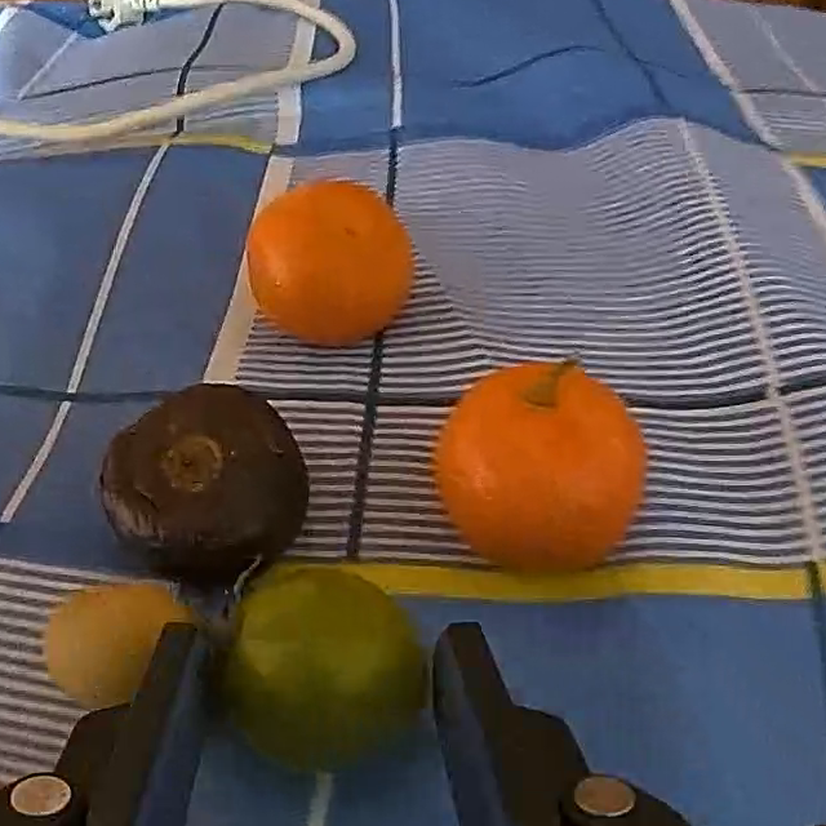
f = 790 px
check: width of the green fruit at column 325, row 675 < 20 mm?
Nope
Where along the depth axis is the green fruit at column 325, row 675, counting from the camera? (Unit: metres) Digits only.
0.106
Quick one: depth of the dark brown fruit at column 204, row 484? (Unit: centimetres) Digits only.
14.2
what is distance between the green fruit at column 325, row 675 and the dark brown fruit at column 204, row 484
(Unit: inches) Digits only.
1.9
